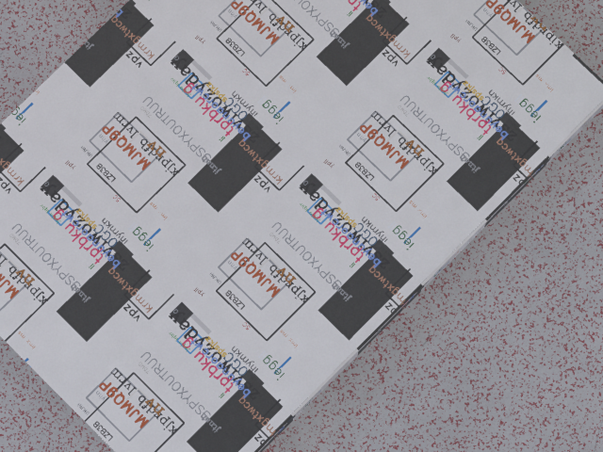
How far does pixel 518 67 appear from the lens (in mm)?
843

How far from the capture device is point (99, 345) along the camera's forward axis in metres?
0.824

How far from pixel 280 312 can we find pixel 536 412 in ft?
0.338

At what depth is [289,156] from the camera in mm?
837

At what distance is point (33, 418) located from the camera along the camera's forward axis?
834mm

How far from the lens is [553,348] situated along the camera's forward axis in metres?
0.839

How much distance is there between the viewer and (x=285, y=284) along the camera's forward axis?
0.828 metres

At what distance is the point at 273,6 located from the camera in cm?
84.8

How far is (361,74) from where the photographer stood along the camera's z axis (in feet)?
2.765

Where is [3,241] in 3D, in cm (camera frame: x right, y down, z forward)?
(-11.1, 0.6, 83.1)

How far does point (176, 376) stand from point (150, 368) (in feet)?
0.033

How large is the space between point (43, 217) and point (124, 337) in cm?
5.4

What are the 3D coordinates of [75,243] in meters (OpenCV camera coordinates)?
(-0.084, 0.006, 0.831)

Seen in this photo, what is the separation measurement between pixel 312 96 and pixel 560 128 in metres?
0.094

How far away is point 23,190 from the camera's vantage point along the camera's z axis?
834 millimetres

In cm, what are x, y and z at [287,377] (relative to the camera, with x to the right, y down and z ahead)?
(-0.5, 5.6, 82.1)

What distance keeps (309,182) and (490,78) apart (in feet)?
0.259

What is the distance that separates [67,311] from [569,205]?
7.62 inches
